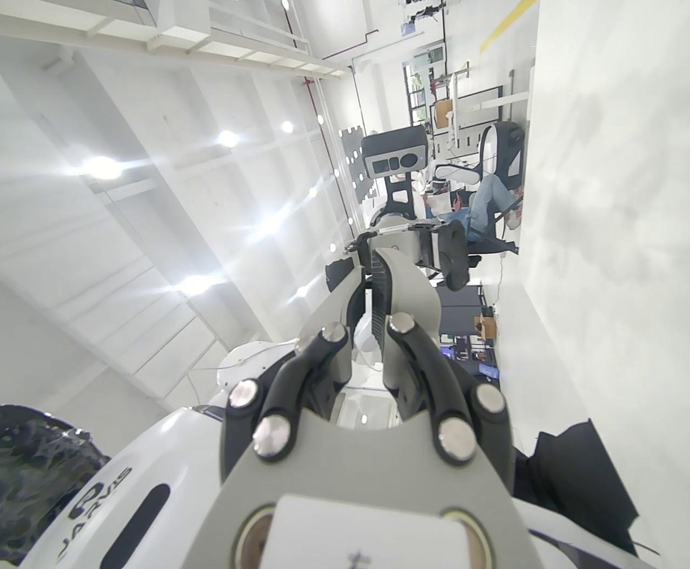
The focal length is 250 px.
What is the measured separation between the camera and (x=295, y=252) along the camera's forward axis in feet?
17.738

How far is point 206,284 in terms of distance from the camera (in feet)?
13.554

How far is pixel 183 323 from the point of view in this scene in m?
3.932

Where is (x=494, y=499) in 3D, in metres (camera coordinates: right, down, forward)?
(0.031, 0.044, 0.052)

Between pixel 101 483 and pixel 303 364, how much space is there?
45.1 centimetres

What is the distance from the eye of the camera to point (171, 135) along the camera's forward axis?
11.613 feet

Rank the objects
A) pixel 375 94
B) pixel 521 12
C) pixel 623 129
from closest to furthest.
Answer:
pixel 623 129
pixel 521 12
pixel 375 94

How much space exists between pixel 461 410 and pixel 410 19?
7.436m

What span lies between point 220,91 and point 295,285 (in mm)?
3667

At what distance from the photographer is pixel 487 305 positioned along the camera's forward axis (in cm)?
419.6

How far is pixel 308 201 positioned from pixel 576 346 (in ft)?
19.371

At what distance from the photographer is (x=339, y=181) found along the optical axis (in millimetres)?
6462

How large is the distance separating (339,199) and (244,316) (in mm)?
3883

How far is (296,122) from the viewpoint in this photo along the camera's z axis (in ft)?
17.447

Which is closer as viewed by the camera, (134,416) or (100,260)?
(100,260)

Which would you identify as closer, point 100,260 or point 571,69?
point 571,69

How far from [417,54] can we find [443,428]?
23.731 ft

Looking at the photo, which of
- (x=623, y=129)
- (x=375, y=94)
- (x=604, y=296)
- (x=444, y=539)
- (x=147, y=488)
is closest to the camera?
(x=444, y=539)

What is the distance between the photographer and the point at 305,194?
5.598 metres

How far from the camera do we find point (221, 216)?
4.091m

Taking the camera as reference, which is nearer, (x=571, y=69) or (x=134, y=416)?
(x=571, y=69)

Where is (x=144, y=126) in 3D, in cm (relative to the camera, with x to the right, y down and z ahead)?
(-262.3, -210.2, 329.2)

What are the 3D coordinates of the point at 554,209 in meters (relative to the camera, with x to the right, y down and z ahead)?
(0.245, -0.088, 0.255)
